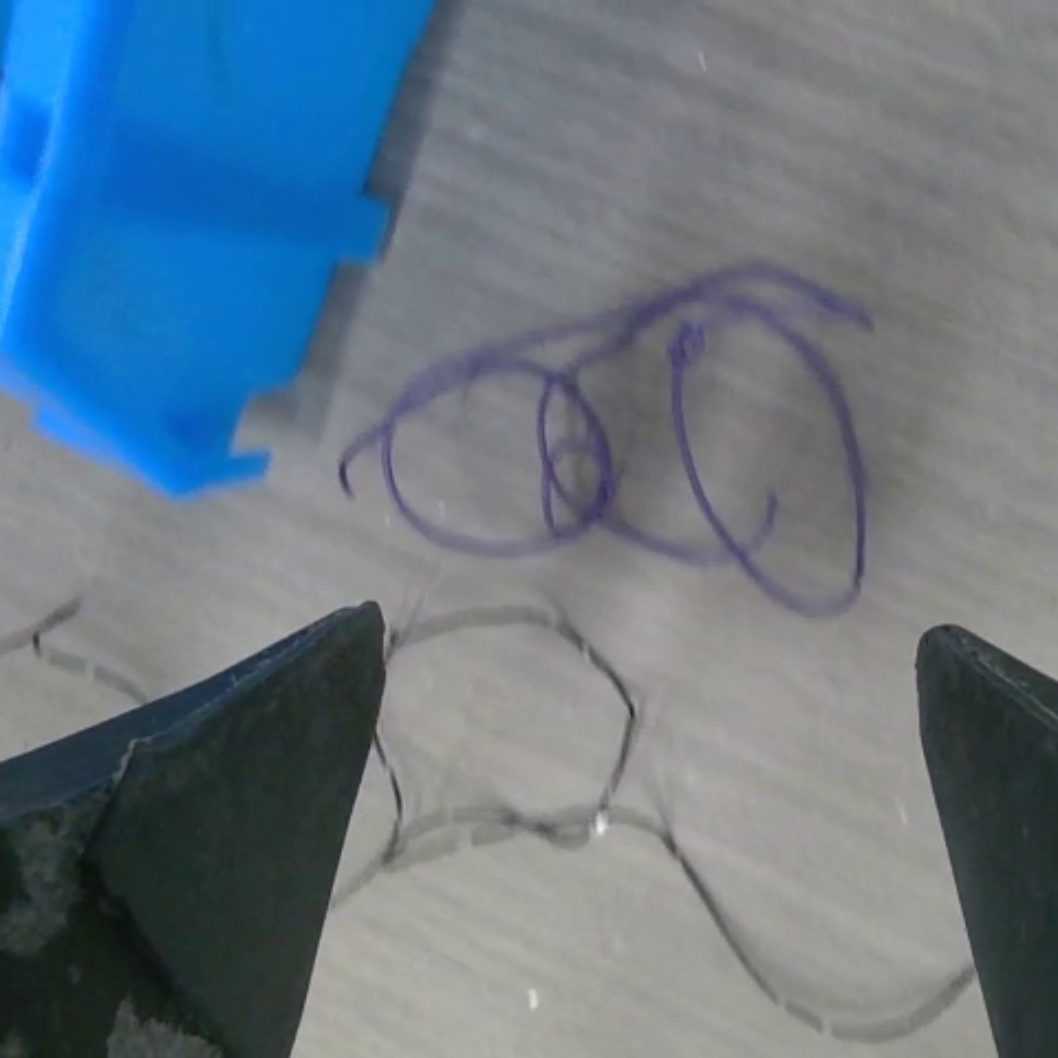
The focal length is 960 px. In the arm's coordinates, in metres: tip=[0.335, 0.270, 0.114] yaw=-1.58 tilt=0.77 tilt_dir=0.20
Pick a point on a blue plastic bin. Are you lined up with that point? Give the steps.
Blue plastic bin: at (111, 210)
Spot straight below the gripper: (727, 549)
Offset right in the image ≈ -0.091 m
Offset up in the image ≈ 0.069 m
Image right, in the arm's axes = (cos(yaw), sin(yaw)) = (cos(-1.58), sin(-1.58)) = (-0.009, -1.000)
Image up, in the arm's axes = (-sin(yaw), cos(yaw)) = (1.000, -0.009)
Move = offset right × image right + offset up × image up = -0.091 × (-0.009, -1.000) + 0.069 × (1.000, -0.009) = (0.070, 0.090) m
Goal = tip + move = (0.335, 0.270) + (0.070, 0.090) = (0.405, 0.360) m
Length of the move = √(0.070² + 0.090²) = 0.114 m
Lined up (within 0.02 m)? 0.114 ≥ 0.02, so no
